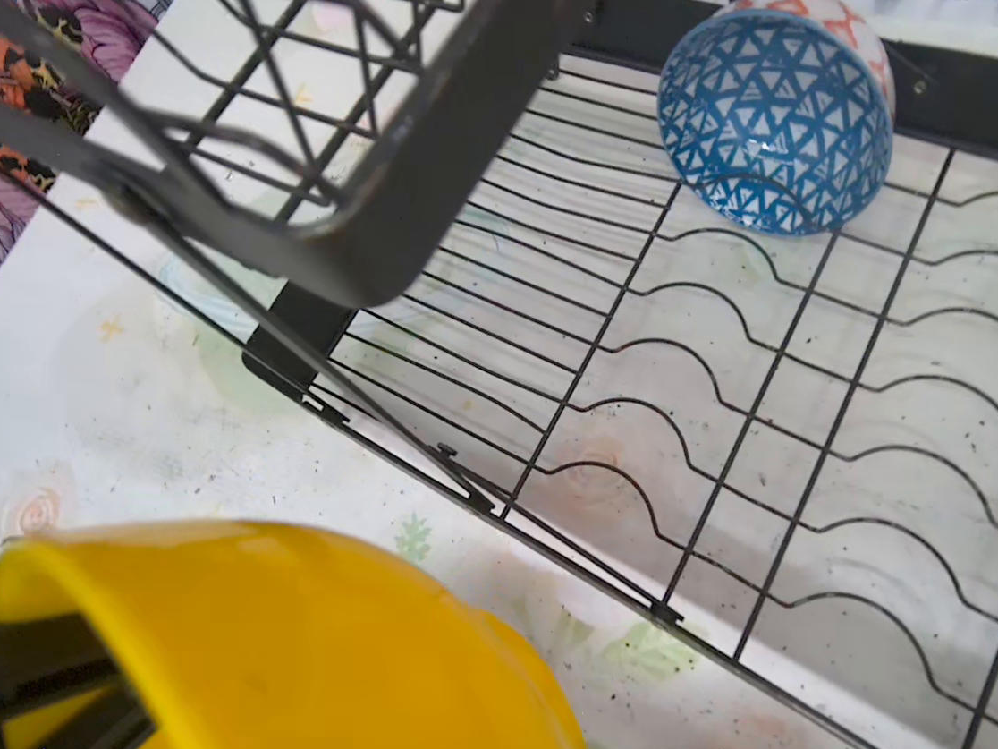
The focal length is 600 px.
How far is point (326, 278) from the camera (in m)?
0.091
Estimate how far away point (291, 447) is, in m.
0.377
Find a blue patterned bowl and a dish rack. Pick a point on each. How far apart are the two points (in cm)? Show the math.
Blue patterned bowl: at (775, 81), depth: about 26.6 cm
Dish rack: at (895, 450), depth: about 27.2 cm
Offset across the image: about 16.3 cm
Depth offset = 27.2 - 26.6 = 0.6 cm
Total distance = sqrt(offset across the image^2 + depth offset^2) = sqrt(16.3^2 + 0.6^2) = 16.3 cm
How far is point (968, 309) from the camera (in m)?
0.279
